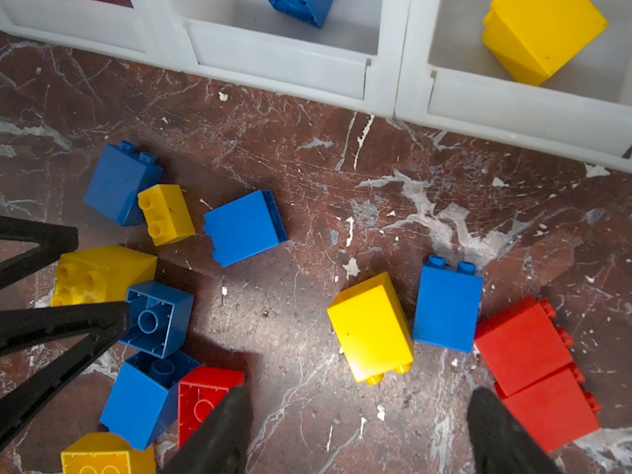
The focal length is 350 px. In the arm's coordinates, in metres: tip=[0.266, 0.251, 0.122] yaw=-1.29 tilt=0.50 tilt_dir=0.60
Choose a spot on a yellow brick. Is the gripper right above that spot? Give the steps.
Yellow brick: at (365, 311)
Spot straight below the gripper: (387, 310)
Error right in the picture ≈ -0.011 m
Error up in the picture ≈ -0.001 m
Picture right, in the arm's axes = (cos(yaw), sin(yaw)) = (cos(-1.29), sin(-1.29)) = (0.277, -0.961)
Picture up, in the arm's axes = (-sin(yaw), cos(yaw)) = (0.961, 0.277)
Move = error right × picture right + error up × picture up = -0.011 × (0.277, -0.961) + (-0.001) × (0.961, 0.277) = (-0.004, 0.010) m
Goal = tip + move = (0.266, 0.251) + (-0.004, 0.010) = (0.262, 0.261) m
Distance to move = √((-0.004)² + 0.010²) = 0.011 m
Lined up (within 0.02 m)? 0.011 < 0.02, so yes
